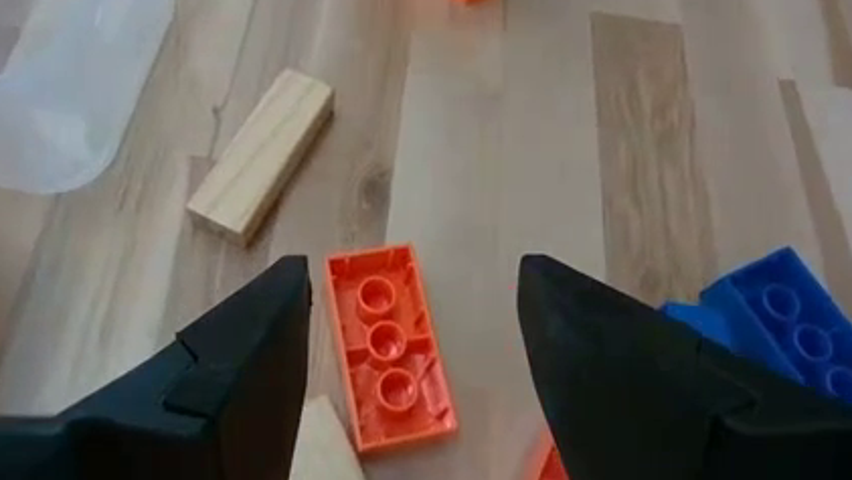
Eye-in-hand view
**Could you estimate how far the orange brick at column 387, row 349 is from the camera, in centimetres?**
~22.3 centimetres.

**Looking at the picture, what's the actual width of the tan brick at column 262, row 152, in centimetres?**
~2.8 centimetres.

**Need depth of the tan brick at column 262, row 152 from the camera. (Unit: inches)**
~10.2 inches.

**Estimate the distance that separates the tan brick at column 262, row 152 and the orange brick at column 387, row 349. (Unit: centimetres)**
~9.1 centimetres.

